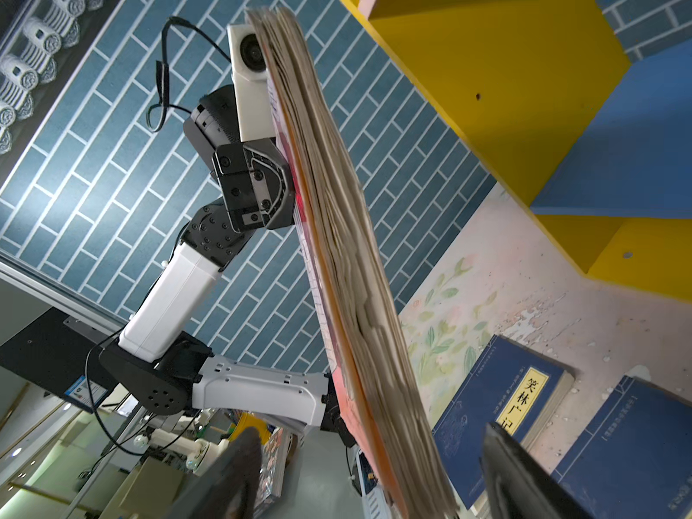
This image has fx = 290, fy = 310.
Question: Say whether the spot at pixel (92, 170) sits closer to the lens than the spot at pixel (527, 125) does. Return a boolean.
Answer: False

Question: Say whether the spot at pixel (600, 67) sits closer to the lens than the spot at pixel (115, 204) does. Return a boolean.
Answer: True

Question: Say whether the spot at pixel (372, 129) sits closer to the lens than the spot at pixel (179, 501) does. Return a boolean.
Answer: False

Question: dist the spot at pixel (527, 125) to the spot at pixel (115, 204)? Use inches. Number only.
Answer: 30.3

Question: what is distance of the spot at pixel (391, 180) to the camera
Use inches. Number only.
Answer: 29.0

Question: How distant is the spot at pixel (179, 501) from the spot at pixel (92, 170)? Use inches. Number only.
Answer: 30.7

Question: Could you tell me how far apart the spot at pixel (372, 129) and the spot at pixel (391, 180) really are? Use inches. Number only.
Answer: 4.7

